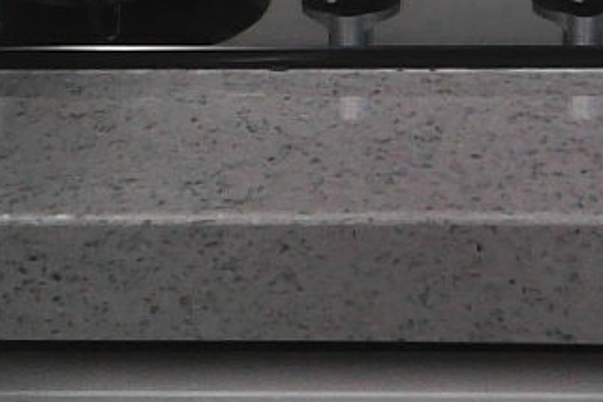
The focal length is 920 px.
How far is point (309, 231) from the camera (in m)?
0.24
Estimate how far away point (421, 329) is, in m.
0.25
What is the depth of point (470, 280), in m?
0.24
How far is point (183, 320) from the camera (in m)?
0.25
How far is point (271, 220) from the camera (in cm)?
23.5
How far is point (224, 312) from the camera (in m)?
0.25
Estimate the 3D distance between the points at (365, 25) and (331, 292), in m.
0.14
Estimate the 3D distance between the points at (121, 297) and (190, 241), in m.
0.03
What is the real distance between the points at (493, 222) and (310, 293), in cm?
5.2
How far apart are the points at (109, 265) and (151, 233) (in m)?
0.02
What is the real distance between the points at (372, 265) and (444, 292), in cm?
2.0
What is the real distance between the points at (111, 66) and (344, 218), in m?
0.12
